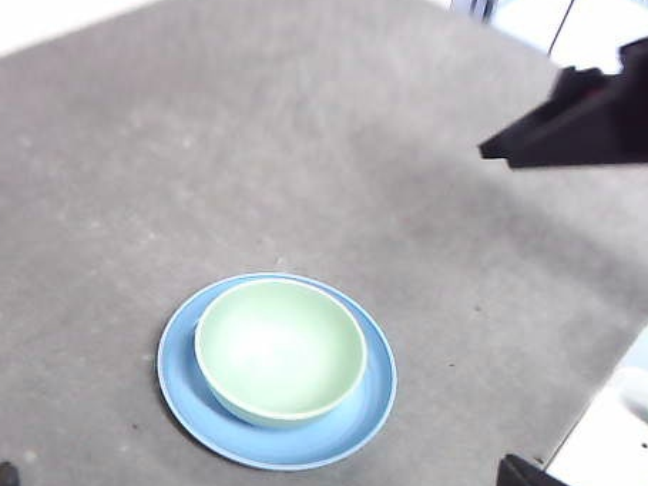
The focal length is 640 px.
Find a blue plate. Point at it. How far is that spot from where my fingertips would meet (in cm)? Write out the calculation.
Where the fingertips would meet: pixel (266, 476), depth ≈ 12.3 cm
Blue plate: pixel (312, 445), depth ≈ 50.7 cm
Ahead = object depth − fingertip depth = 50.7 − 12.3 = 38.4 cm
Right of the fingertips ≈ 3.9 cm
Down from the fingertips ≈ 6.8 cm
Total distance = √(ahead² + right² + down²) = √(38.4² + 3.9² + 6.8²) = 39.2 cm
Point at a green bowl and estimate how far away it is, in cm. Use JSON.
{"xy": [281, 349], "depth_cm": 56.4}
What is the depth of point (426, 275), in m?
0.65
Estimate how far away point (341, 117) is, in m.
0.81
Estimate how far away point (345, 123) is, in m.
0.80
